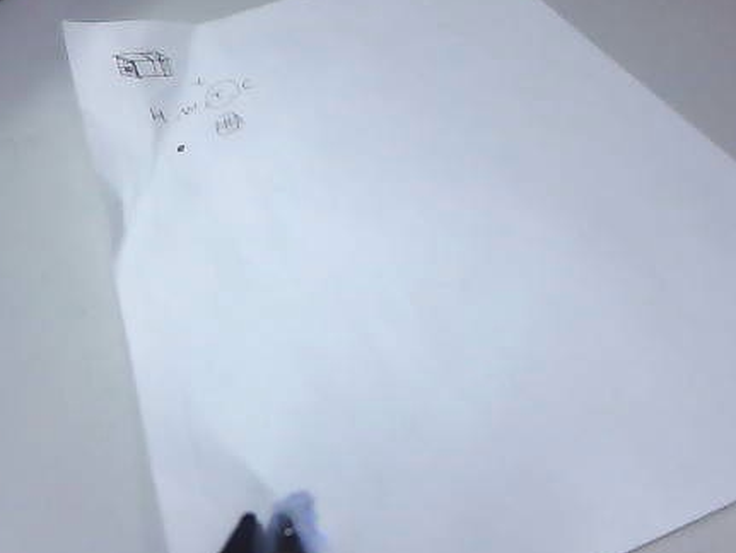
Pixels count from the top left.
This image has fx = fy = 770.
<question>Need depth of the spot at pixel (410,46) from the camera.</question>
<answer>~338 mm.</answer>
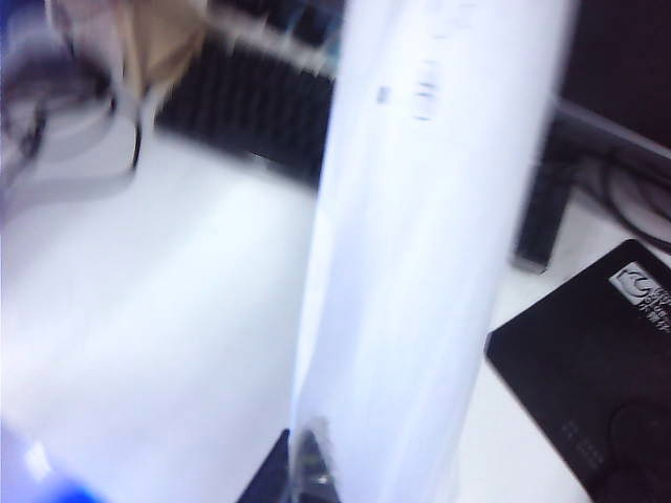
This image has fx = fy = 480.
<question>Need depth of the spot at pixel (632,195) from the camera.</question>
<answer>~509 mm.</answer>
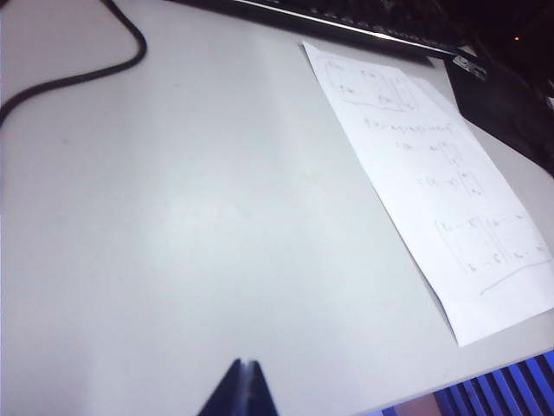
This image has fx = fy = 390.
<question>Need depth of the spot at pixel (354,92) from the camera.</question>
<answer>~378 mm.</answer>
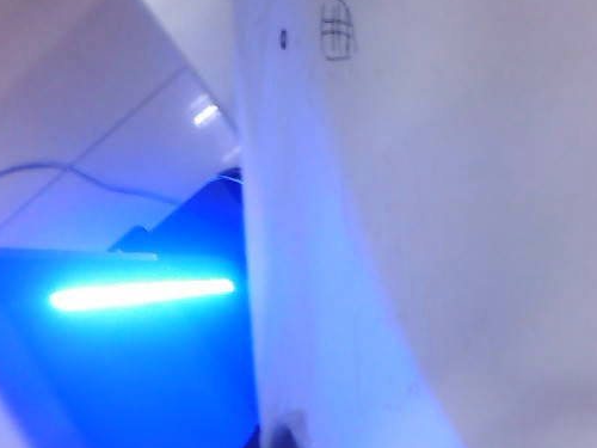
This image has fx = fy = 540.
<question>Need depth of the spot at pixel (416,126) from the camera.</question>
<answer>~154 mm.</answer>
